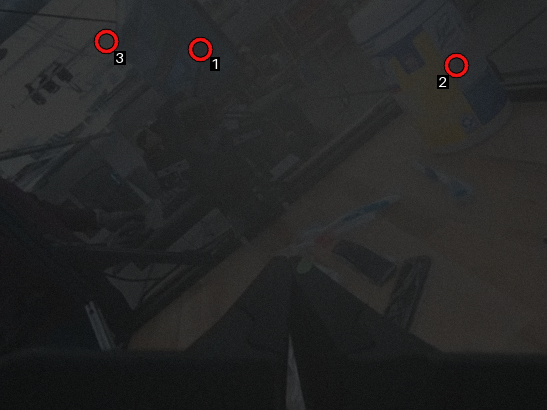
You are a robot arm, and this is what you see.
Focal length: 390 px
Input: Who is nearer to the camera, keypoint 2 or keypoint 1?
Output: keypoint 2
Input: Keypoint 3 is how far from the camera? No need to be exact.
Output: ~4.3 m
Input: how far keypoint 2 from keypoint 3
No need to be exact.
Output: ~4.7 m
